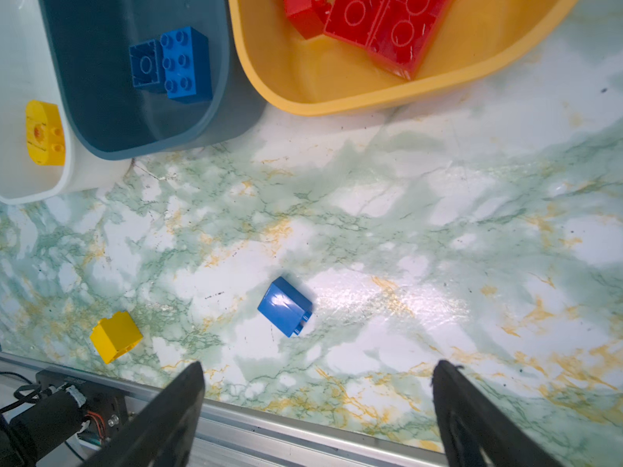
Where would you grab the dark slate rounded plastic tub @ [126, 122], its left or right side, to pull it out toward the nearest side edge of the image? left
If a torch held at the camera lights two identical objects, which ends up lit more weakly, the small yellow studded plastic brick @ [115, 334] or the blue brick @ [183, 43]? the small yellow studded plastic brick
